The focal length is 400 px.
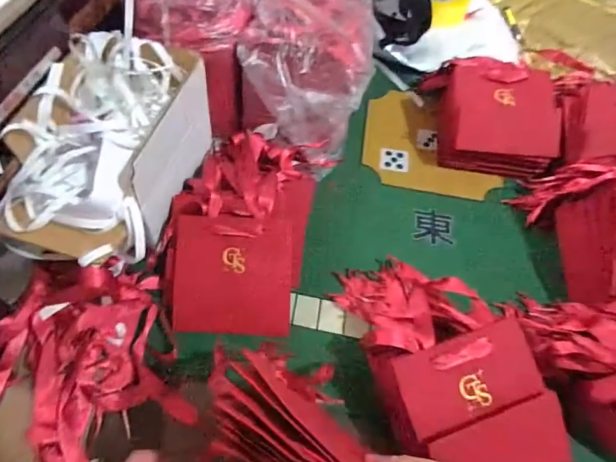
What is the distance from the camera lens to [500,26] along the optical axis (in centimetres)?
84.0

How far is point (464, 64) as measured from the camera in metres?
0.637

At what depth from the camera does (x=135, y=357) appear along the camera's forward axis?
45.1 centimetres

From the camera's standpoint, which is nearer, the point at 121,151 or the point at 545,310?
the point at 121,151

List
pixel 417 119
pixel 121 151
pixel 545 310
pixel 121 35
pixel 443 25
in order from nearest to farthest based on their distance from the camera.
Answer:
1. pixel 121 151
2. pixel 121 35
3. pixel 545 310
4. pixel 417 119
5. pixel 443 25

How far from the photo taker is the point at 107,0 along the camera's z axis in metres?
0.489

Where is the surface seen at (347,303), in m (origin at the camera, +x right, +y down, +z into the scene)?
(0.046, 0.089, 0.517)

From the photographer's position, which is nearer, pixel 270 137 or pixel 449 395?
pixel 449 395

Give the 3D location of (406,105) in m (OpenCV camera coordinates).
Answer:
(0.165, -0.216, 0.705)

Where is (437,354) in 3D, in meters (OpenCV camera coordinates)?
(0.121, 0.118, 0.412)

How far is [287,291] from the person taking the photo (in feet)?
1.599

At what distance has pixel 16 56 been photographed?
382 mm

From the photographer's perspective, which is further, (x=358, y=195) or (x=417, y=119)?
(x=417, y=119)

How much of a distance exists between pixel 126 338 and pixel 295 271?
21.7 cm

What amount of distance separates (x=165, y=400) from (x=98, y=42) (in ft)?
1.405

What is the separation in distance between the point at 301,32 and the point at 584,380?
0.499 metres

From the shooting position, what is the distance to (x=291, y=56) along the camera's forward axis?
20.04 inches

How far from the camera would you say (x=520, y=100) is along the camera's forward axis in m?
0.621

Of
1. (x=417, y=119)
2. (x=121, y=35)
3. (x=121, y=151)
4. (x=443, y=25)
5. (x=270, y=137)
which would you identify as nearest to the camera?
(x=121, y=151)

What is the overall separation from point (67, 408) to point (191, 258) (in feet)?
0.668

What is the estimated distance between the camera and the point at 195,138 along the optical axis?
20.74 inches

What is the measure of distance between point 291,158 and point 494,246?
308 millimetres

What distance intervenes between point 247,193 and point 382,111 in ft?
1.051
